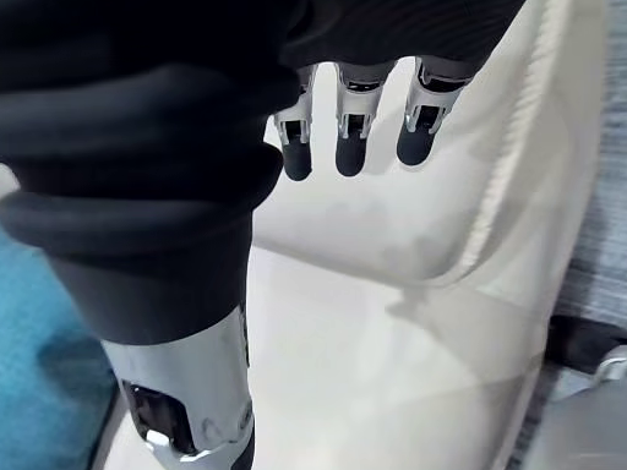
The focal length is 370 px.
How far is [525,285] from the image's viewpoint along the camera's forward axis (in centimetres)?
23.2

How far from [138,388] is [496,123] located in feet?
0.711

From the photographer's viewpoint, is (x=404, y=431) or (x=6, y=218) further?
(x=404, y=431)

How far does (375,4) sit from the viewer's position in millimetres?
65

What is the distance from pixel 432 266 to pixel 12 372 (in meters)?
0.332

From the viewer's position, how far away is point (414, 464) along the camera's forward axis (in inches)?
8.72

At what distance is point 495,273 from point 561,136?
0.088m

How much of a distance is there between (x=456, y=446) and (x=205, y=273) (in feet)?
0.746

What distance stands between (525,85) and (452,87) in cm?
11.0

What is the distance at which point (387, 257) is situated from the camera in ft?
0.789

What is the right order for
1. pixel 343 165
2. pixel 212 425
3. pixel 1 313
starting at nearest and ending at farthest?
pixel 212 425
pixel 343 165
pixel 1 313

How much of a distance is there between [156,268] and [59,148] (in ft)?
0.069

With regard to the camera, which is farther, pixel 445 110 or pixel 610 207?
pixel 610 207

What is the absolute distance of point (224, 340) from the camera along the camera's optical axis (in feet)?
0.230

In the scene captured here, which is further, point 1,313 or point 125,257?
point 1,313

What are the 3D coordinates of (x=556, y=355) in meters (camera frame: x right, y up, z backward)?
(0.319, -0.159, -0.495)

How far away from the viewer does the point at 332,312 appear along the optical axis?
0.255 m

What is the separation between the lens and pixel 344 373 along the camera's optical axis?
24.2 centimetres

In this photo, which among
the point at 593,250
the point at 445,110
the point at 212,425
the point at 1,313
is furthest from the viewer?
the point at 593,250

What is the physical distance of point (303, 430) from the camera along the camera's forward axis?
0.246 m

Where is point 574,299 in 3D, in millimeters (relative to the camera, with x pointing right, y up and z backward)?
(348, -86, -506)

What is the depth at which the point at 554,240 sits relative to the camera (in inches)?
9.29

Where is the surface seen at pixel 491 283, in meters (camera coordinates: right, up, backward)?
(0.108, -0.030, -0.229)
